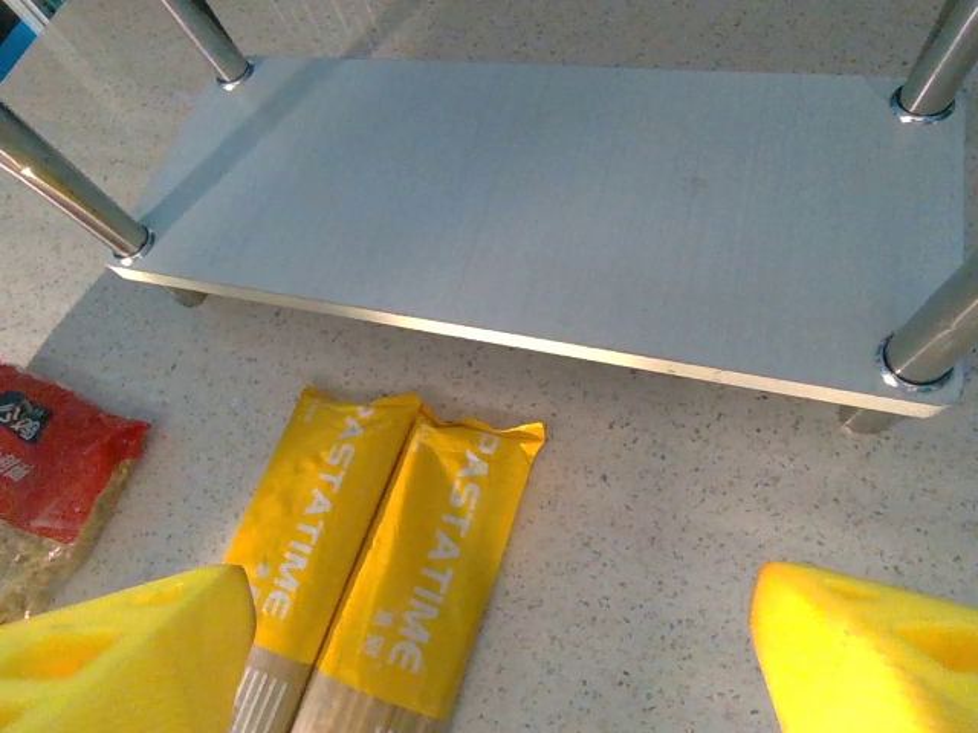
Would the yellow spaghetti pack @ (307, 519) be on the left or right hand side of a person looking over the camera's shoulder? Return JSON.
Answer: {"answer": "left"}
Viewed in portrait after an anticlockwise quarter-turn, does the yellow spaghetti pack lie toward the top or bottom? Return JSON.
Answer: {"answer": "bottom"}
